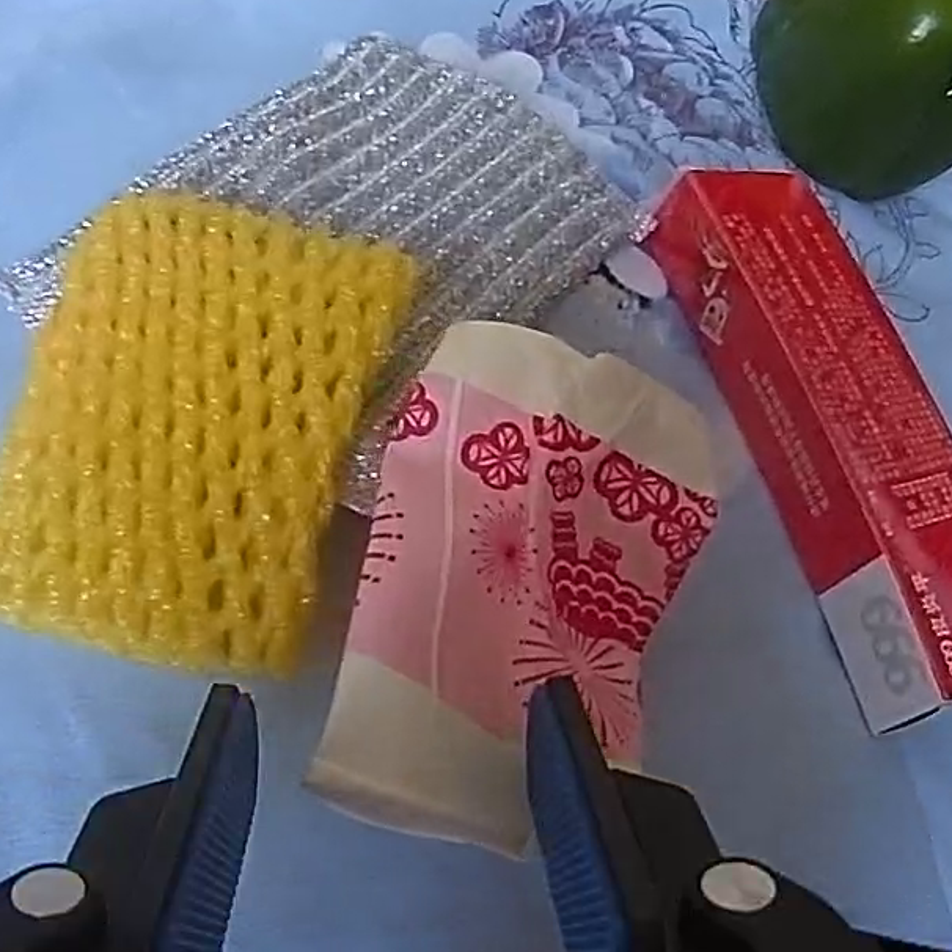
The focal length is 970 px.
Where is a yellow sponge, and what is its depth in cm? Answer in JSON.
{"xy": [209, 355], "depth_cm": 15.3}
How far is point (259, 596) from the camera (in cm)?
14.2
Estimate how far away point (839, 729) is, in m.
0.180
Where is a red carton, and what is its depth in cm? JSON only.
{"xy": [889, 525], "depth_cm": 17.8}
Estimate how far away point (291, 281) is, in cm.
16.2
